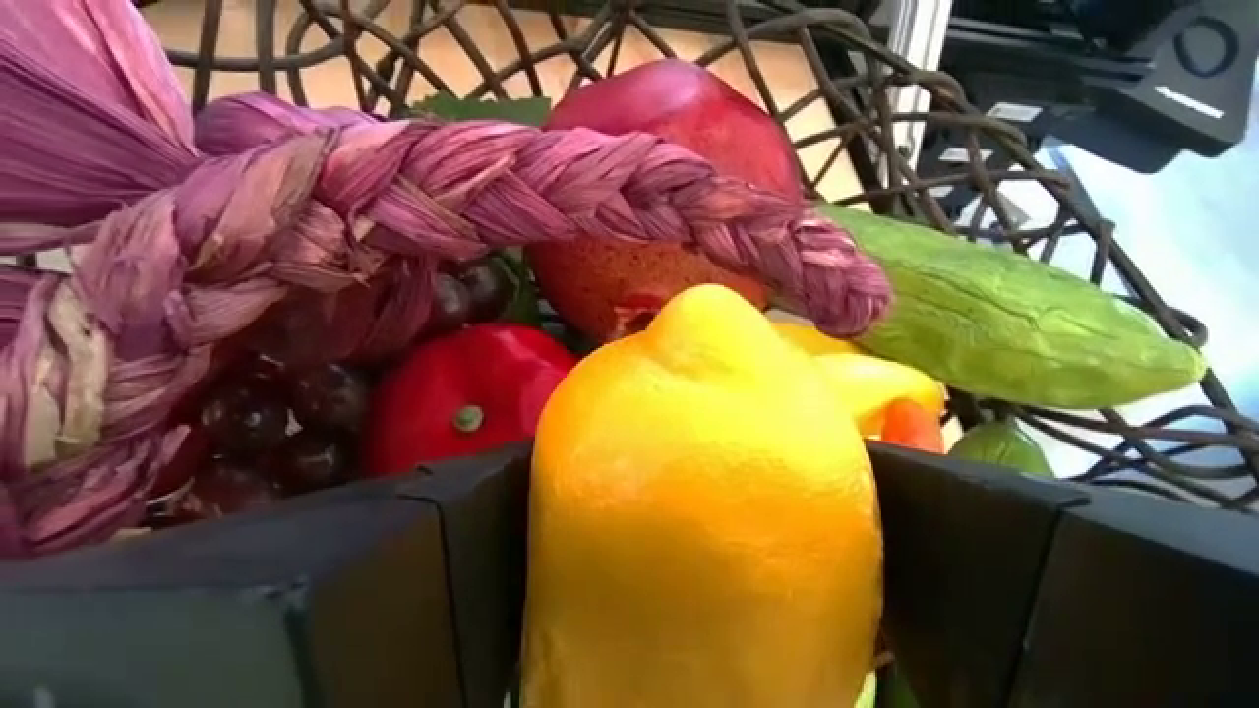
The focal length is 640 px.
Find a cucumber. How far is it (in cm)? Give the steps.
Pixel: (998, 323)
Opposite edges: (981, 394), (1021, 256)
Size in pixels = √((1021 - 981)² + (394 - 256)²) = 144 px
Actual size ≈ 4.3 cm
Depth = focal length · actual size / size in pixels = 640 · 4.3 / 144 = 19.1 cm
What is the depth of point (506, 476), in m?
0.081
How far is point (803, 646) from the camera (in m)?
0.082
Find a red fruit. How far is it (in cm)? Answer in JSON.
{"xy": [665, 99], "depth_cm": 16.0}
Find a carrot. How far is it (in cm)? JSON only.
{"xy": [911, 413], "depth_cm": 17.5}
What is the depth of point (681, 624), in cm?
8.1
